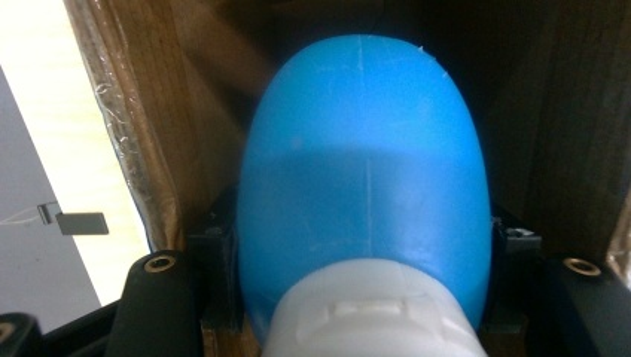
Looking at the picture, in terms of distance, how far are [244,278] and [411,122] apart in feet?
0.169

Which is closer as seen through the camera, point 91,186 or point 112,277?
point 91,186

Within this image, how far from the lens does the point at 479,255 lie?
72 mm

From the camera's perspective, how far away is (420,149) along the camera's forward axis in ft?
0.228

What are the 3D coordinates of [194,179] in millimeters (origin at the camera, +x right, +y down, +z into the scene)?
(-27, 0, 72)

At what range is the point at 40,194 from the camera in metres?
0.999

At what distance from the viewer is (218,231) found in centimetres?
7.3

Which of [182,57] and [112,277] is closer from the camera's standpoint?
[182,57]

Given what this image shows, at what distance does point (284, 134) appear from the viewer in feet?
0.238

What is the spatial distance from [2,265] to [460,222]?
5.064 feet

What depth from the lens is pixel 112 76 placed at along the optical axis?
0.193 feet

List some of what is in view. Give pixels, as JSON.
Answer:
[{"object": "white cap", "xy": [372, 313]}]

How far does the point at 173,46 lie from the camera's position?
3.06 inches

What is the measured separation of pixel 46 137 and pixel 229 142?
0.849ft

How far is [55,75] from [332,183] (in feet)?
0.911

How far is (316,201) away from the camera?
0.223ft

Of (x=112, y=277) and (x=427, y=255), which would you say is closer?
(x=427, y=255)

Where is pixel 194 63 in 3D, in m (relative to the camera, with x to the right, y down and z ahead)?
(-0.033, -0.032, 0.089)
